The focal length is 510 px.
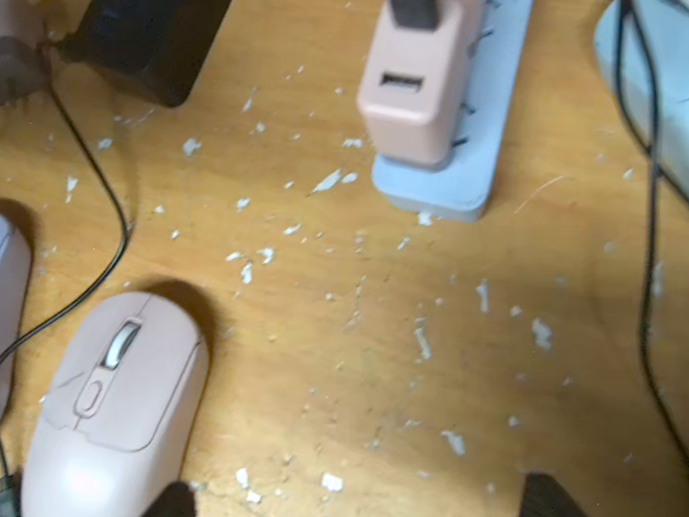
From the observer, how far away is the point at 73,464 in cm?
19.1

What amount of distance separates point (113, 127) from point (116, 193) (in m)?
0.03

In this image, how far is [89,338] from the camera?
0.694 feet

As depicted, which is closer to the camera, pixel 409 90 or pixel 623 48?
pixel 409 90

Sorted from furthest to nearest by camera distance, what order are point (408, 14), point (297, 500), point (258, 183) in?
point (258, 183) > point (297, 500) > point (408, 14)

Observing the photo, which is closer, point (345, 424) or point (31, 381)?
point (345, 424)

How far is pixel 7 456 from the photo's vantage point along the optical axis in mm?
242

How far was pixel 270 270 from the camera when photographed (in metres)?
0.23

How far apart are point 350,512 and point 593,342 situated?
0.11m

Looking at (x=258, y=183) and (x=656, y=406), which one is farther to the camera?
(x=258, y=183)

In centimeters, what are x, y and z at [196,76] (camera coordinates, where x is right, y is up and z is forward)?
(-7.4, 8.6, 25.0)

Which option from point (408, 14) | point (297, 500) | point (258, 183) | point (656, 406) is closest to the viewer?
point (408, 14)

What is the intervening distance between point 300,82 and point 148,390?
0.463 feet

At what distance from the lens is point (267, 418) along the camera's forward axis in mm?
215

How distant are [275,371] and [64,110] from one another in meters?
0.18

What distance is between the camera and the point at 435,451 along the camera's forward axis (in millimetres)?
197

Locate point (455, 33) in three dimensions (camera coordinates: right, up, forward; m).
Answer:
(0.033, 0.062, 0.146)

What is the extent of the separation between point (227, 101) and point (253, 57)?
2.4 cm

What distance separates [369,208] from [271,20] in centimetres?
10.6

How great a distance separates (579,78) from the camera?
0.21 meters

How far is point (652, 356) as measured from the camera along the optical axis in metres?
0.18

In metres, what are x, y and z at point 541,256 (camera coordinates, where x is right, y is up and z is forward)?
(0.077, 0.001, 0.199)

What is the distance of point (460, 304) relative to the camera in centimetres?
20.4
